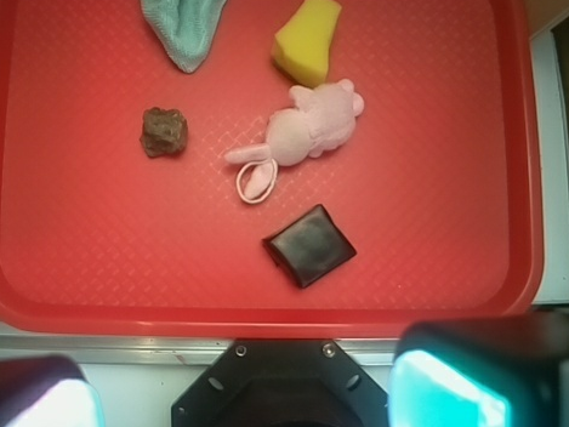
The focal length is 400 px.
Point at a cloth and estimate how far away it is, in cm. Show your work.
Location: (185, 4)
Edge pixels: (140, 3), (220, 13)
Size in the image = √((220 - 140)² + (13 - 3)²) = 81 px
True size ≈ 5.6 cm
Distance from the camera = focal length · true size / size in the image = 400 · 5.6 / 81 = 27.7 cm
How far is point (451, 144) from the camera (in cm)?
29.1
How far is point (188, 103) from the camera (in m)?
0.286
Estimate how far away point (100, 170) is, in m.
0.282
